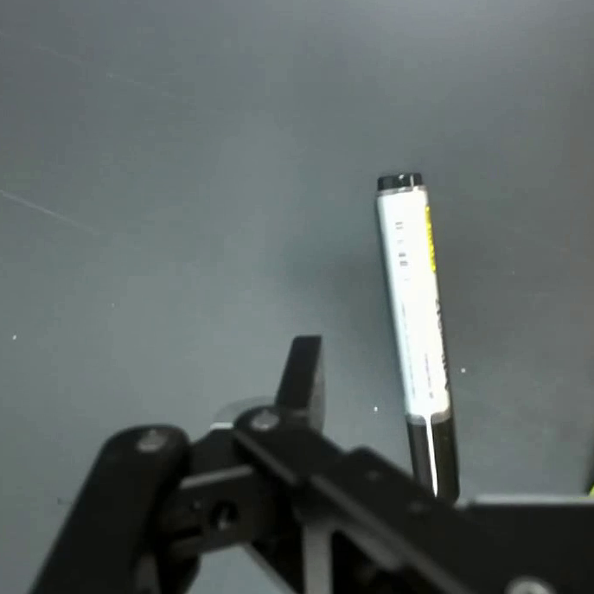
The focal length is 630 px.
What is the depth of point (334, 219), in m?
0.247
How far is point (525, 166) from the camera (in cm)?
24.2
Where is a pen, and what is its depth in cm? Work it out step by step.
Pixel: (400, 190)
Opposite edges: (396, 340), (443, 334)
Size in pixels = √((443 - 396)² + (340 - 334)²) = 47 px
Physical size ≈ 1.8 cm
Distance = focal length · physical size / size in pixels = 630 · 1.8 / 47 = 24.1 cm
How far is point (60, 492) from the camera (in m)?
0.267
